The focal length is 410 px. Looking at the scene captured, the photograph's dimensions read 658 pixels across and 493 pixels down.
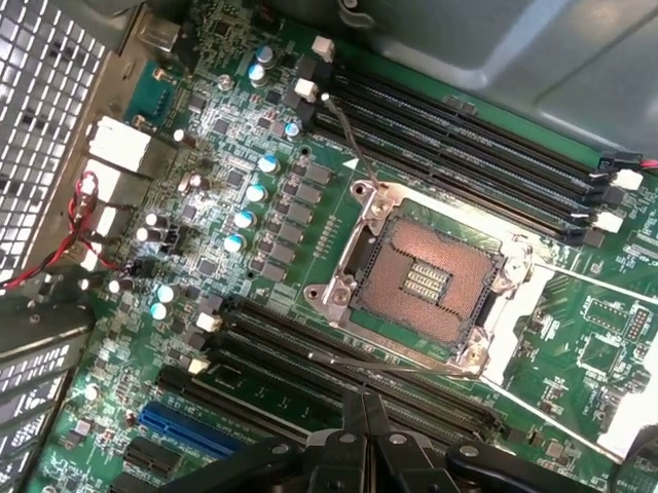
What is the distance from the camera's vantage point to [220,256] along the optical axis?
7.99 inches

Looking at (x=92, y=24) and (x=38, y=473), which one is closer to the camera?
(x=92, y=24)

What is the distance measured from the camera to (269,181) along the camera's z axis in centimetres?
20.1

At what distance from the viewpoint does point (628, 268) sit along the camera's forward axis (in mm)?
195

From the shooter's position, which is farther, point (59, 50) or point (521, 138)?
point (521, 138)

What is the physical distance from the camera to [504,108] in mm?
193

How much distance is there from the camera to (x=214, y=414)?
0.206 m

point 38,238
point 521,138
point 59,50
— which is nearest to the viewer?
point 59,50

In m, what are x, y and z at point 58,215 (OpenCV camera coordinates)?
(-0.118, -0.016, 0.175)

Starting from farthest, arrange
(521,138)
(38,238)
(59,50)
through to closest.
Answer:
(521,138)
(38,238)
(59,50)

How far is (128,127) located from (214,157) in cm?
4.2

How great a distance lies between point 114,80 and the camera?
17.4cm

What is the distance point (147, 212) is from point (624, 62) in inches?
8.15

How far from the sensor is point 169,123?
0.202 metres

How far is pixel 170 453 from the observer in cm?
20.4

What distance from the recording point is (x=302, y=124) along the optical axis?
19.4 cm

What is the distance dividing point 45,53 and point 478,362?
0.216 m

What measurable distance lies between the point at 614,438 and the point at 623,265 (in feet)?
0.281

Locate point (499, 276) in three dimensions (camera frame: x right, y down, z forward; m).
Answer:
(0.083, 0.012, 0.196)

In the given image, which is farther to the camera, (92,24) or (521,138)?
(521,138)

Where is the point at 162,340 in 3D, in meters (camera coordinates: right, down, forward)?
(-0.084, 0.046, 0.206)

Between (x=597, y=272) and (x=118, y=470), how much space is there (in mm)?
262

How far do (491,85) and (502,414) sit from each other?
0.517 ft
